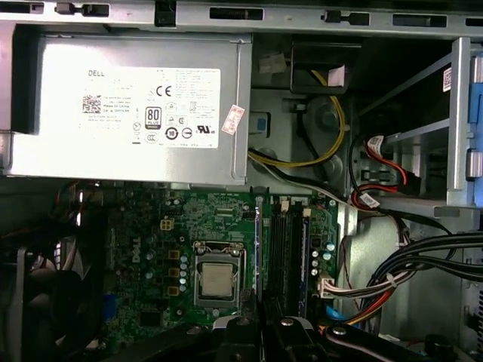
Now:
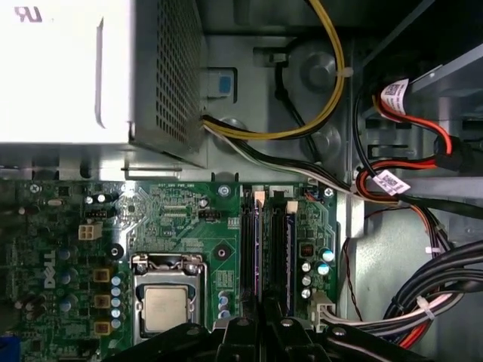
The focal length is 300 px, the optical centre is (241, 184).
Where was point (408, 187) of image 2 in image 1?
[378, 204]
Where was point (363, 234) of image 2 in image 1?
[356, 233]
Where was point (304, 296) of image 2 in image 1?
[313, 273]
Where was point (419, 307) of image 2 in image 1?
[387, 279]
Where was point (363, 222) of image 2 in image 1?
[356, 224]
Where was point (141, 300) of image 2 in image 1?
[200, 273]
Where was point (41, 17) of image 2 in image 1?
[210, 131]
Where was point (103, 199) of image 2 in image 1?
[178, 202]
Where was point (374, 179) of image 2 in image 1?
[360, 197]
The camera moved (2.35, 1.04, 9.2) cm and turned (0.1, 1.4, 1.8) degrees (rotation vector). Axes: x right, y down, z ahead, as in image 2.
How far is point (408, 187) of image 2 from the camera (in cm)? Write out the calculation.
Same point in image 1: (378, 204)
Lens distortion: small
With the camera's turn undone = (378, 204) rotated by (-0.1, -1.4, -1.8) degrees = (370, 200)
Parallax in x = 370 - 408 = -38 px
Pixels from centre = 370 - 241 = 129 px
Depth = (focal length * move right - pixels from centre * move ahead) / parallax = (300 * 2.35 - 129 * 9.2) / (-38) = (705 - 1186.8) / (-38) = -481.8 / (-38) = 12.7 cm
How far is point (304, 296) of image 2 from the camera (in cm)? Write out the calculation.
Same point in image 1: (313, 273)
Lens distortion: small
With the camera's turn undone = (313, 273) rotated by (-0.1, -1.4, -1.8) degrees = (308, 271)
Parallax in y = 271 - 296 = -25 px
Pixels from centre = 271 - 184 = 87 px
Depth = (focal length * move down - pixels from centre * move ahead) / parallax = (300 * 1.04 - 87 * 9.2) / (-25) = (312 - 800.4) / (-25) = -488.4 / (-25) = 19.5 cm
